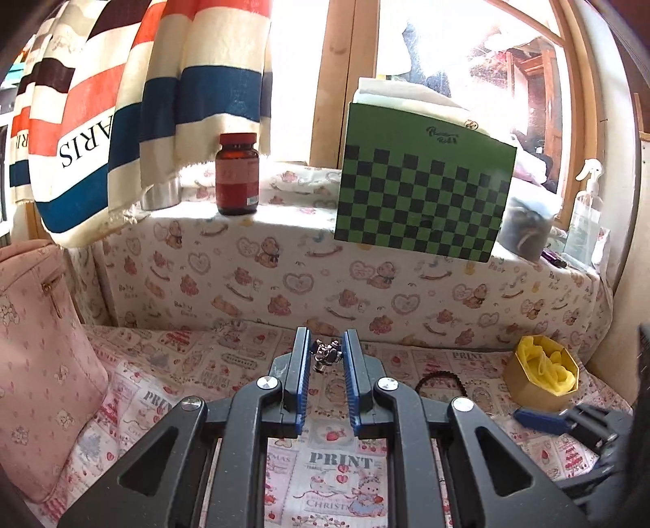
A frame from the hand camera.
What is the distance between the camera and the striped towel at x=163, y=102? Answer in millimeters. A rough figure will do. Number only.
164
How far from the camera would you say the small silver charm at x=325, y=352 is? Answer in millimeters. A rough figure will do. Number only.
119
I need to know which of the brown bottle at x=238, y=175 and the green checkered box at x=423, y=195 is farther from the camera.
brown bottle
Check which of the cloth-covered ledge at x=284, y=264 and the spot at x=345, y=108 is farther from the camera.
spot at x=345, y=108
Let me know the depth of the spot at x=479, y=168. Answer in millimeters. A rough figure will do. Number only.
187
If I'm looking through this camera, how far away is the spot at x=130, y=187? Answer in millimeters. A rough figure will do. Number only.
187
In the actual world, the green checkered box at x=423, y=195 is how far from the small silver charm at x=325, y=352? Answer in millimeters. A rough figure will do. Number only.
168
